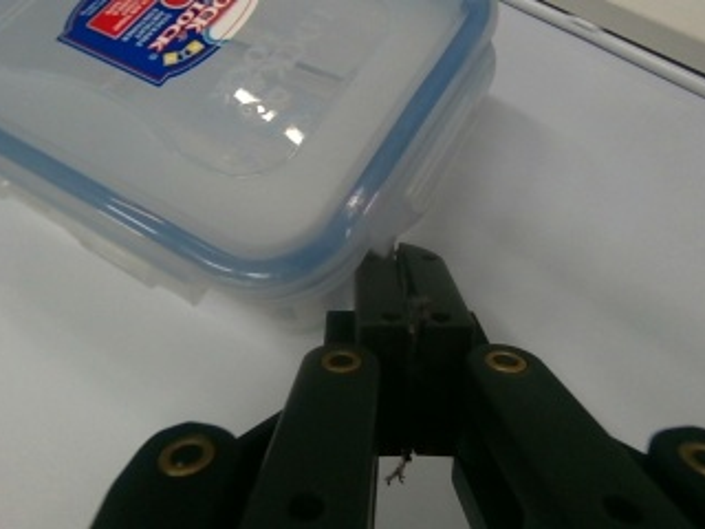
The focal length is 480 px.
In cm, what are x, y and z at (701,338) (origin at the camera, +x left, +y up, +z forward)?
(-8.8, -1.9, 12.0)

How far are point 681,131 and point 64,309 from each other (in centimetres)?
18.9

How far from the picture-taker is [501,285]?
0.424 feet

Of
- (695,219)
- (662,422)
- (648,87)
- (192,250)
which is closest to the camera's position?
(192,250)

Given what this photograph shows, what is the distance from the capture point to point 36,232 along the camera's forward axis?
0.466 ft

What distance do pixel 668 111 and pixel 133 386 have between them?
0.582 feet

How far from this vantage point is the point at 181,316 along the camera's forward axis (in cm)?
12.9

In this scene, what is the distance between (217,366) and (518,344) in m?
0.08

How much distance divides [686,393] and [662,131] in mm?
81

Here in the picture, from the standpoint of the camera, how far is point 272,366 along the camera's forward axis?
122 millimetres

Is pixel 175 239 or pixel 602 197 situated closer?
pixel 175 239

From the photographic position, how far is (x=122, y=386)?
0.398ft

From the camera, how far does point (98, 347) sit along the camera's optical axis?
0.13 metres

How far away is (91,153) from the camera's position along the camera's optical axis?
0.10 metres

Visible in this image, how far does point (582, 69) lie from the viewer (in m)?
0.16

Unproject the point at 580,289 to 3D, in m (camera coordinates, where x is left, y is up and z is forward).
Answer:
(-0.060, -0.007, 0.127)

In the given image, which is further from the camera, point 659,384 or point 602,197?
point 602,197
